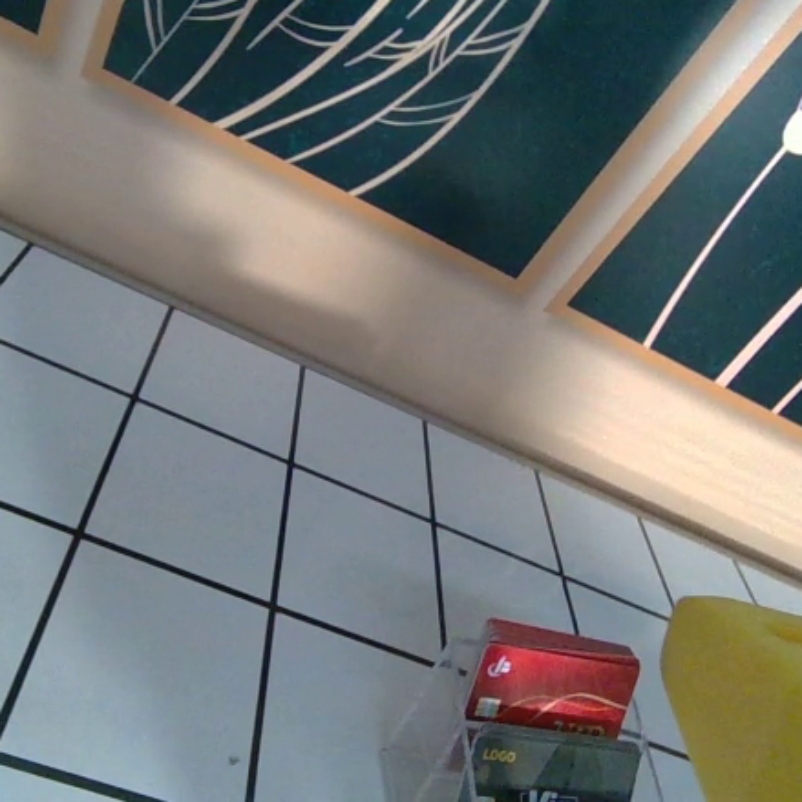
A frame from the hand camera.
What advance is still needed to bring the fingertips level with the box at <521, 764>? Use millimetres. 116 mm
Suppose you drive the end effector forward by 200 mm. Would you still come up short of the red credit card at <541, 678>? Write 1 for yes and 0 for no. 0
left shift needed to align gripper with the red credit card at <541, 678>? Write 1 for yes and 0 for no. 0
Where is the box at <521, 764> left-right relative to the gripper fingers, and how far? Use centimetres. Right 8.7 cm
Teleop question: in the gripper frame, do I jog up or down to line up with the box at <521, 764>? Down
